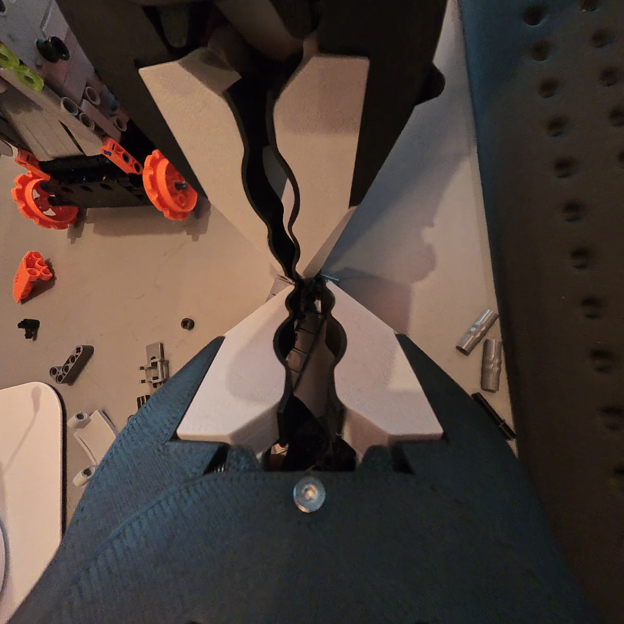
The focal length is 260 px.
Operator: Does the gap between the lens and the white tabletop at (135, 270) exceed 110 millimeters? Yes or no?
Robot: yes
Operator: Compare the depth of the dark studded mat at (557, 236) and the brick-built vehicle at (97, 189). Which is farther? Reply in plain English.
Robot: Seen from the camera, of the dark studded mat at (557, 236) and the brick-built vehicle at (97, 189) the further one is the brick-built vehicle.
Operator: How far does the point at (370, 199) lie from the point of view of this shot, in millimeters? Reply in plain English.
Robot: The point at (370, 199) appears at a camera distance of 161 millimeters.
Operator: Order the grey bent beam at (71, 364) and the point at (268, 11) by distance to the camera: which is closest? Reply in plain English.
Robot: Comparing the grey bent beam at (71, 364) with the point at (268, 11), the nearer to the camera is the point at (268, 11).
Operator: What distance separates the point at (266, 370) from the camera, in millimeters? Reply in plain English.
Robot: Measured from the camera, the point at (266, 370) is 80 millimeters away.
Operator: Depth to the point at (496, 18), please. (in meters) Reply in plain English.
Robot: The point at (496, 18) lies at roughly 0.142 meters from the camera.
